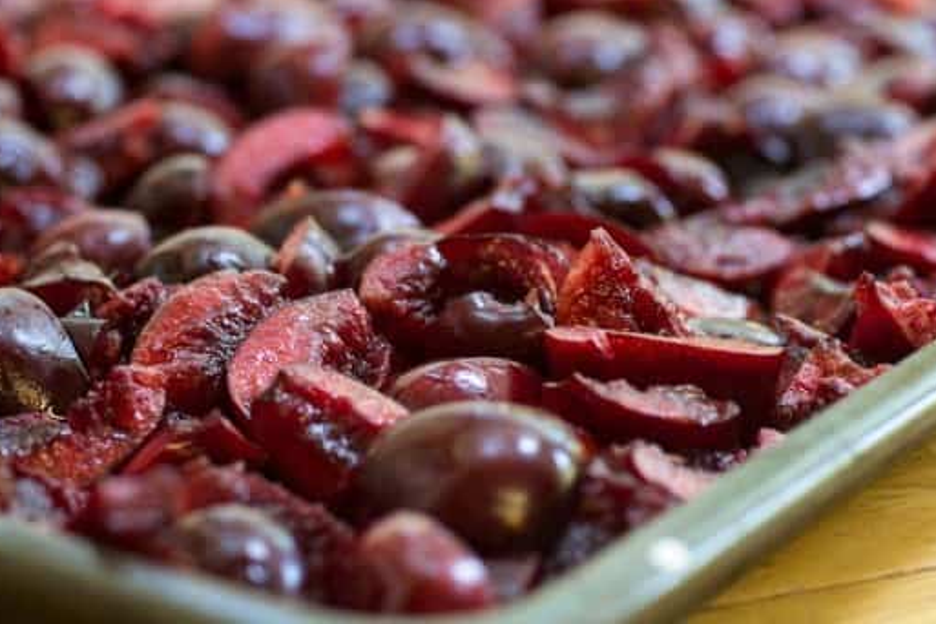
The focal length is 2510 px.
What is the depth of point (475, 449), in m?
0.23
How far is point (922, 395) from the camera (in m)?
0.25
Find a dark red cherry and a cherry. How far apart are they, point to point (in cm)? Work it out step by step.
Dark red cherry: pixel (478, 473), depth ≈ 23.0 cm
Cherry: pixel (672, 362), depth ≈ 26.2 cm
Offset across the image ≈ 2.2 cm
Depth offset = 26.2 - 23.0 = 3.2 cm
Total distance = sqrt(offset across the image^2 + depth offset^2) = sqrt(2.2^2 + 3.2^2) = 3.9 cm
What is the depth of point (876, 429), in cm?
24.1
